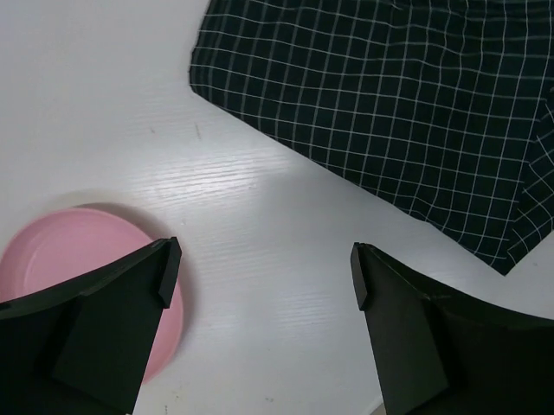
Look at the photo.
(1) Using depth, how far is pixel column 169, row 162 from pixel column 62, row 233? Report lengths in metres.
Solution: 0.134 meters
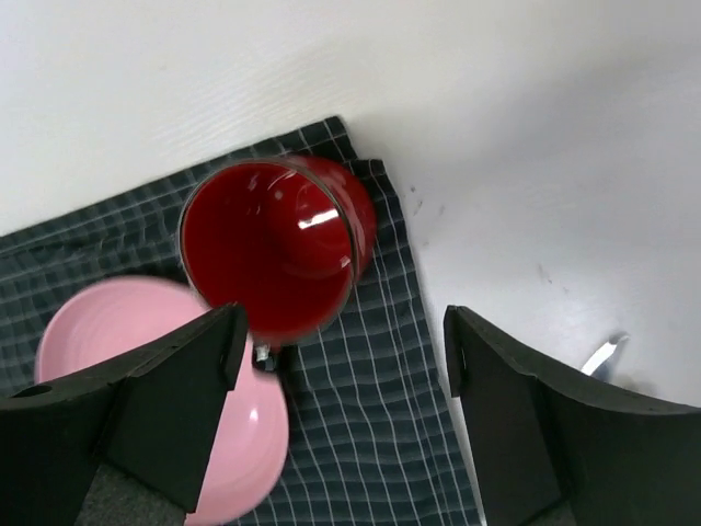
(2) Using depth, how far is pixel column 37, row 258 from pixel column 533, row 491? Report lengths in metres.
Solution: 0.359 meters
